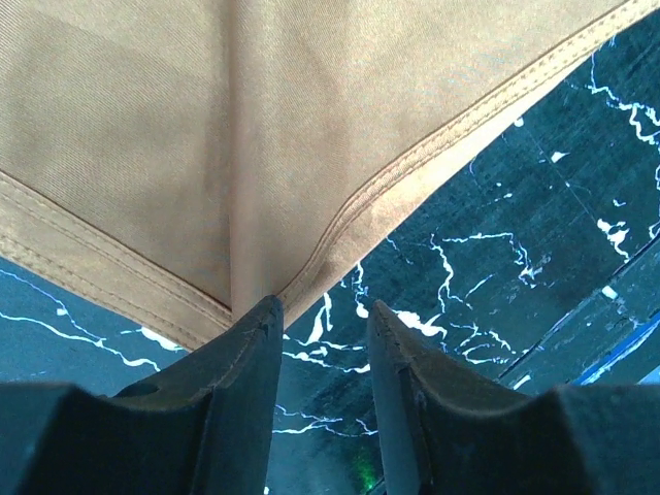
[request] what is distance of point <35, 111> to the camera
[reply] 4.9 in.
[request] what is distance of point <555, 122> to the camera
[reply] 7.0 in.
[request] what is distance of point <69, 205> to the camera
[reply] 5.5 in.
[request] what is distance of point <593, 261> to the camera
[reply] 9.2 in.
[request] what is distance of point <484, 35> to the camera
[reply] 5.8 in.
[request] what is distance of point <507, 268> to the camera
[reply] 8.5 in.
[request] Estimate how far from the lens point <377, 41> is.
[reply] 5.4 in.
